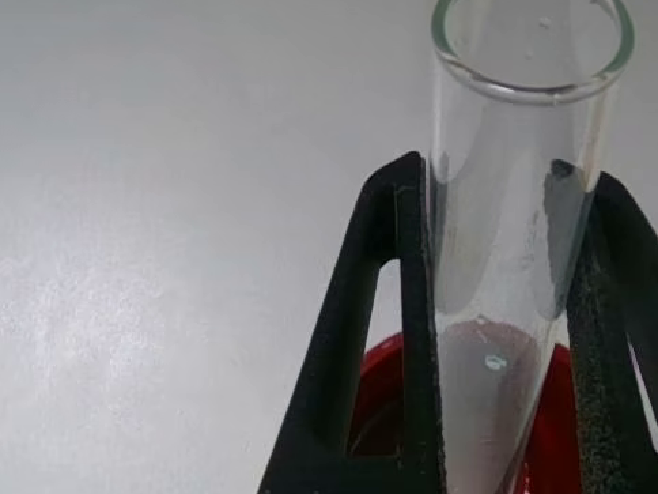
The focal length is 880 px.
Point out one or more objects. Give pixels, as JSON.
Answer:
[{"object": "clear test tube", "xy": [528, 86]}]

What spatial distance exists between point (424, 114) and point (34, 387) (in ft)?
0.55

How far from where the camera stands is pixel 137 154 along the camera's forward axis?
1.087 feet

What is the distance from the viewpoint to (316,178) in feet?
1.07

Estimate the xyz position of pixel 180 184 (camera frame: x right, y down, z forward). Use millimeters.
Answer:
(-54, -23, 329)

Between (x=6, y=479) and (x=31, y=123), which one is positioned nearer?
(x=6, y=479)

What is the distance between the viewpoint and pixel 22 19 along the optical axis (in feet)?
1.13

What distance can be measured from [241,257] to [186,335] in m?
0.03

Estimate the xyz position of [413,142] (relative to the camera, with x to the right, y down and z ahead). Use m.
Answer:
(0.033, -0.040, 0.330)

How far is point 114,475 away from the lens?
0.30 metres

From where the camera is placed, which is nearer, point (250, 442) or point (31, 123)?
point (250, 442)

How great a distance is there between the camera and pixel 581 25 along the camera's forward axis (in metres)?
0.10

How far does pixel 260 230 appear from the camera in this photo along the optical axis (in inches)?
12.75

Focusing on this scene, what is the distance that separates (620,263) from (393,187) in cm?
3.3

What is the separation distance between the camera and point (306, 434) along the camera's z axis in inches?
3.44

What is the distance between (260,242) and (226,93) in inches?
2.37

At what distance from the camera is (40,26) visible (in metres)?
0.34
